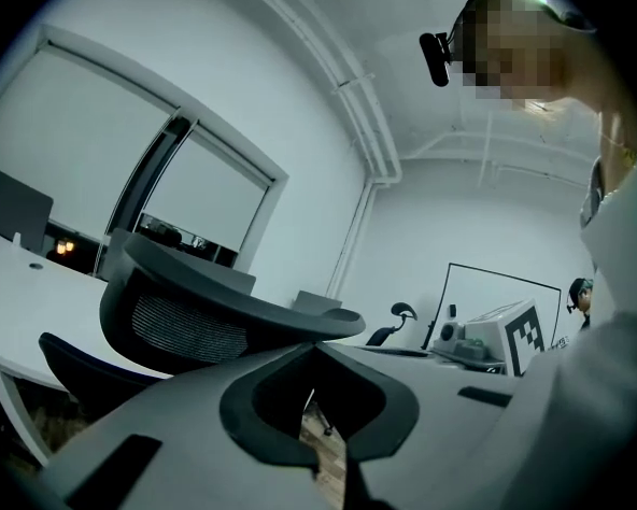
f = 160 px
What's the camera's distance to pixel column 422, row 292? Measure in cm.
153.9 centimetres.
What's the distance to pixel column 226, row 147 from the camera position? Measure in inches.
34.7 inches.
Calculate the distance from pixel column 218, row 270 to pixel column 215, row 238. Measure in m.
0.313 metres.
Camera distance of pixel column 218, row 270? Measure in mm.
783 millimetres.
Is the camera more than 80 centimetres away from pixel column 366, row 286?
Yes.
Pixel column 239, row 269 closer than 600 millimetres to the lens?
No.
